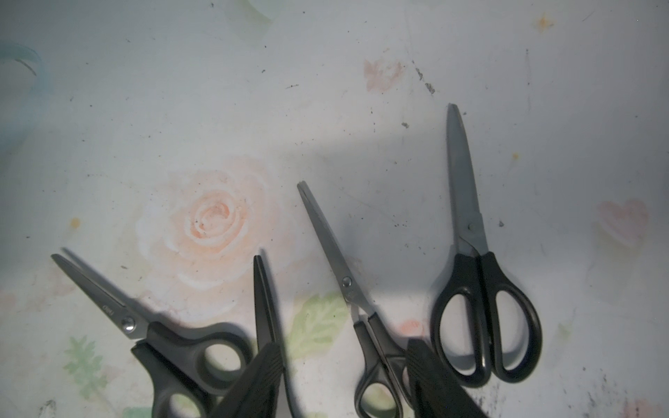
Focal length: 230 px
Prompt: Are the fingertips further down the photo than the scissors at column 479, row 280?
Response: Yes.

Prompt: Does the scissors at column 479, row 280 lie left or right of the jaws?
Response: For the scissors at column 479, row 280, it's right.

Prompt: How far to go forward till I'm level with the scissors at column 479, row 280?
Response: The scissors at column 479, row 280 is 5.7 cm ahead.

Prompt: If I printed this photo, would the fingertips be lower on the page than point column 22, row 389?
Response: No.

